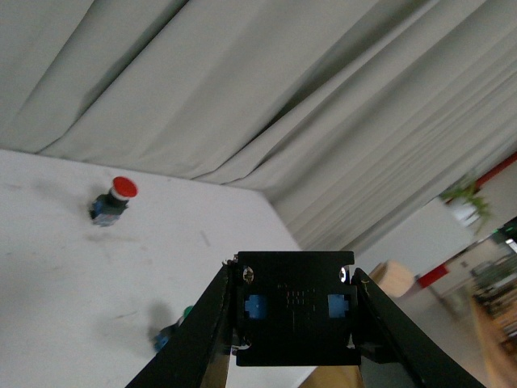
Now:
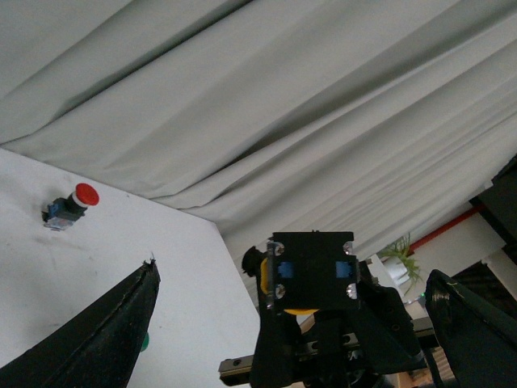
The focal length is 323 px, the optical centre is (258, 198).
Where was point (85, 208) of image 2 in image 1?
[126, 201]
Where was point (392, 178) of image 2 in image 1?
[447, 111]
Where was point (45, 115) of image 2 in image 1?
[69, 115]
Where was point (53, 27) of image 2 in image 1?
[47, 19]
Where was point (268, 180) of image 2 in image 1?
[308, 139]
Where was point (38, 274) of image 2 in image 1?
[95, 271]
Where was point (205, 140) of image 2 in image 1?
[233, 108]
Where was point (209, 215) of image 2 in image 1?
[254, 185]
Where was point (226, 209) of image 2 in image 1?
[270, 176]
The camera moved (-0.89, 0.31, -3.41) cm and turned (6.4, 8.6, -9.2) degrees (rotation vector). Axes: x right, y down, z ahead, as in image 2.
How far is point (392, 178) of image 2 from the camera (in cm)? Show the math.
Match in image 1: (447, 111)
Lens distortion: small
With the camera's turn undone = (447, 111) rotated by (-6.4, -8.6, 9.2) degrees = (392, 178)
Disparity in x = 392 - 392 = 0 px, too small to triangulate
Estimated depth ≈ 115.8 cm
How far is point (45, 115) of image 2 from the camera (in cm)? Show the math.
Match in image 1: (69, 115)
Lens distortion: small
With the camera's turn undone = (69, 115) rotated by (-6.4, -8.6, 9.2) degrees = (19, 111)
Disparity in x = 19 - 45 = -26 px
Pixels from centre = 19 - 258 = -239 px
Depth = (focal length · move right - pixels from centre · move ahead) / disparity = (323 · (-0.89) - (-239) · (-3.41)) / (-26) = (-287.47 - 814.99) / (-26) = -1102.46 / (-26) = 42.4 cm
